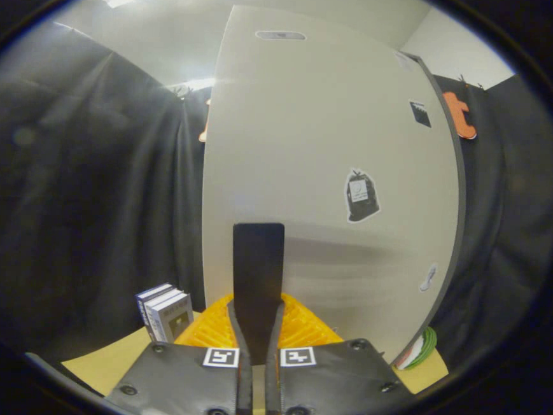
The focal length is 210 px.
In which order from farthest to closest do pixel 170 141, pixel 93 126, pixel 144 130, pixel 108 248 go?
1. pixel 170 141
2. pixel 144 130
3. pixel 108 248
4. pixel 93 126

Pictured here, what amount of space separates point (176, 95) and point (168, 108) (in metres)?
0.12

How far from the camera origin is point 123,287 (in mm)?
623

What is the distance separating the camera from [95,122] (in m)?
0.45

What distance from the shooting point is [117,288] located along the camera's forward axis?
0.59 m

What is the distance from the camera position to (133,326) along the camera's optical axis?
616 millimetres

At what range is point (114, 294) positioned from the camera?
56.8 centimetres

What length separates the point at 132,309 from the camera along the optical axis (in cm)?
64.0

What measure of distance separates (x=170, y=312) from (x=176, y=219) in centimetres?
72.0

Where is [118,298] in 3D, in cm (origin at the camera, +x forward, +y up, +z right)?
(58.4, -42.6, -62.8)

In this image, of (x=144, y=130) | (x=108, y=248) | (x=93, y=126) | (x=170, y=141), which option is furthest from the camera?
(x=170, y=141)

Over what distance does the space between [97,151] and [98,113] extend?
0.540 ft

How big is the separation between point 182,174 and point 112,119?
0.49 m

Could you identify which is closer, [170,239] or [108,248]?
[108,248]

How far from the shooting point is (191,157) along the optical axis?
3.111 feet

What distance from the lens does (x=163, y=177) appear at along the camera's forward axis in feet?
2.97

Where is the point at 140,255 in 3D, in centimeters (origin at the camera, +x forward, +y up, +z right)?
(75.8, -24.5, -59.3)

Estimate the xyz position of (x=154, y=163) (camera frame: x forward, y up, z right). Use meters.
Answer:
(0.837, 0.236, -0.563)

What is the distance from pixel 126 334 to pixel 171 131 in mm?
1160

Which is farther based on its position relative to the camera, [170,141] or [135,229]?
[170,141]

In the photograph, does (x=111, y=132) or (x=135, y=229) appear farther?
(x=135, y=229)

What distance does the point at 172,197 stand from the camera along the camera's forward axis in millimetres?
991

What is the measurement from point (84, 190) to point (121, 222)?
23.1cm
